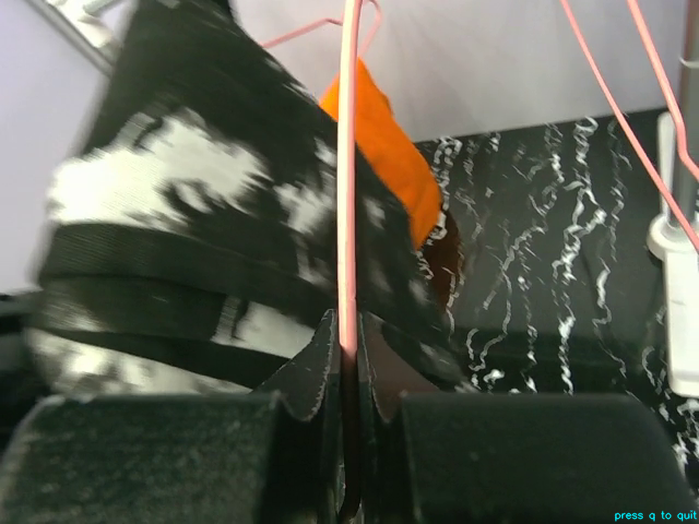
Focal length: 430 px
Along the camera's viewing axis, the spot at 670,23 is 0.504 m out.
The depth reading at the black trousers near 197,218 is 0.145 m.
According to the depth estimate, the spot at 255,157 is 0.177 m from the camera.
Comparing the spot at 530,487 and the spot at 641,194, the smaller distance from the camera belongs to the spot at 530,487.
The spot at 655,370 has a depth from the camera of 0.441 m.
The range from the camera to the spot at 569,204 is 0.583 m.
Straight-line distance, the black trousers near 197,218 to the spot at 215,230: 0.007 m.
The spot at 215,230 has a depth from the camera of 0.148 m.
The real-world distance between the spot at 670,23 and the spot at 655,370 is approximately 0.407 m.
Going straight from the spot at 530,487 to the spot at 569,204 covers 0.630 m.
